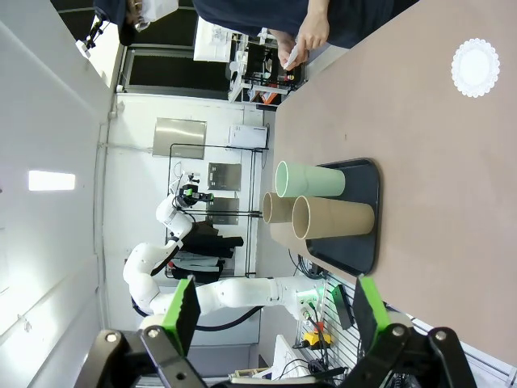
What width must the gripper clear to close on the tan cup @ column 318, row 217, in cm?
About 7.1 centimeters, judging by the image.
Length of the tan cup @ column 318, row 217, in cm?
Probably 17.4 centimeters.
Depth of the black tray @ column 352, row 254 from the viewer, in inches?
Looks like 25.5 inches.
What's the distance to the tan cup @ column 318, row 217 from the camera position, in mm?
529 millimeters, roughly.
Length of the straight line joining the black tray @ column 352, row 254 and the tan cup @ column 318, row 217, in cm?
Around 18.6 centimeters, point to point.
